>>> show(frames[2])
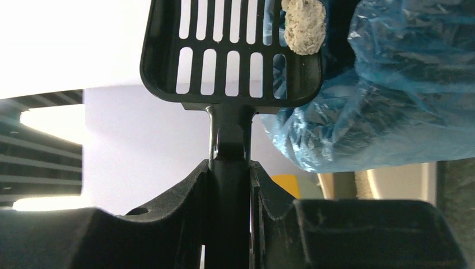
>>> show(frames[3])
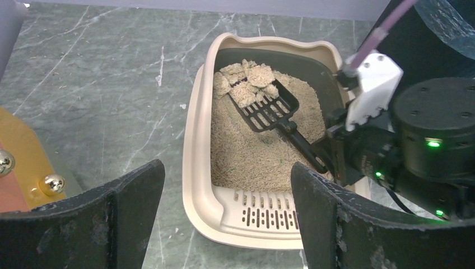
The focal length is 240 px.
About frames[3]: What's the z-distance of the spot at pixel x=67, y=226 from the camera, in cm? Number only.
6.4

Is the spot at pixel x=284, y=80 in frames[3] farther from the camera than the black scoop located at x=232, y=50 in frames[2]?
Yep.

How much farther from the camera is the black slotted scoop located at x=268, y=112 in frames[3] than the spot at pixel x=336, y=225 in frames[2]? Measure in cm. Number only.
41.6

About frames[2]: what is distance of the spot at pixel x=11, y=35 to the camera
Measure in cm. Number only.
64.1

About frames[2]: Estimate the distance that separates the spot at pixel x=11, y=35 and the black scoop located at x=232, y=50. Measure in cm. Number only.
80.4

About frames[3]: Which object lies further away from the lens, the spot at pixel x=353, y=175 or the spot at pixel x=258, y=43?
spot at pixel x=258, y=43

